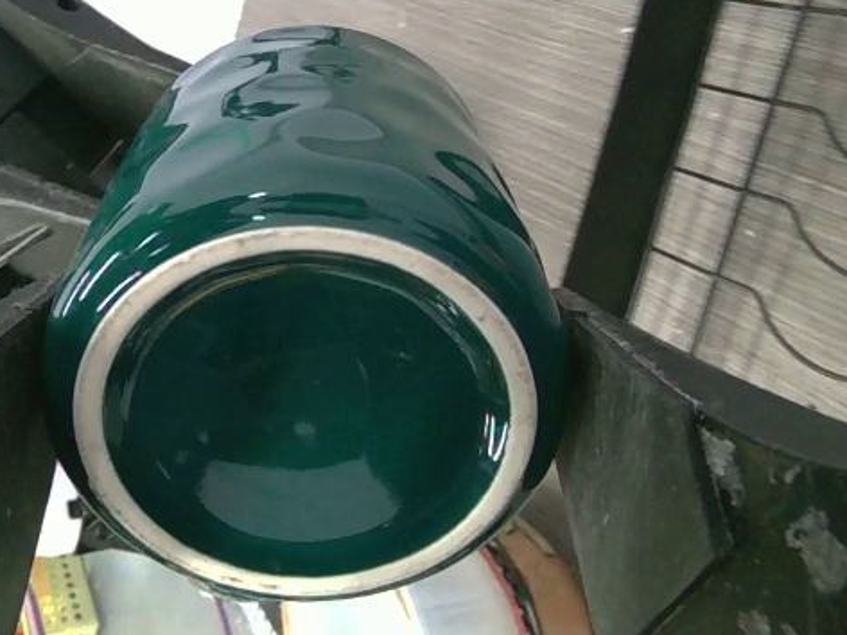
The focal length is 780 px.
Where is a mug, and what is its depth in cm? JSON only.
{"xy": [305, 348], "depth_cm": 10.9}
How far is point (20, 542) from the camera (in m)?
0.115
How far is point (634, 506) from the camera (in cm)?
9.8
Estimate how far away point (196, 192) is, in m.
0.104
